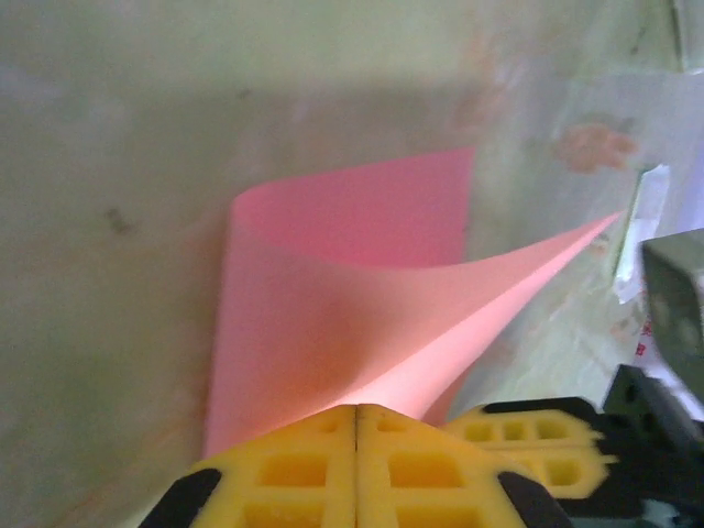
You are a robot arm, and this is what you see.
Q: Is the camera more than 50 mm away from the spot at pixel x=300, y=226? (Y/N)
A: Y.
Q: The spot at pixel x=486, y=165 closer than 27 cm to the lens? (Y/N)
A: Y.
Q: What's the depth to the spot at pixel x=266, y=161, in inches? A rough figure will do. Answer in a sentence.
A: In this image, the depth of the spot at pixel x=266, y=161 is roughly 3 in.
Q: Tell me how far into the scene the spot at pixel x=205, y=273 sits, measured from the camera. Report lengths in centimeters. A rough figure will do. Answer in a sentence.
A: Looking through the camera, the spot at pixel x=205, y=273 is about 8 cm away.
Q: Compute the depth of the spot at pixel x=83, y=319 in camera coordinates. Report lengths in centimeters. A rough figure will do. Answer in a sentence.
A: The camera is separated from the spot at pixel x=83, y=319 by 7 cm.
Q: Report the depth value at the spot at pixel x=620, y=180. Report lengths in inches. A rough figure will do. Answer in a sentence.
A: In camera coordinates, the spot at pixel x=620, y=180 has a depth of 11 in.
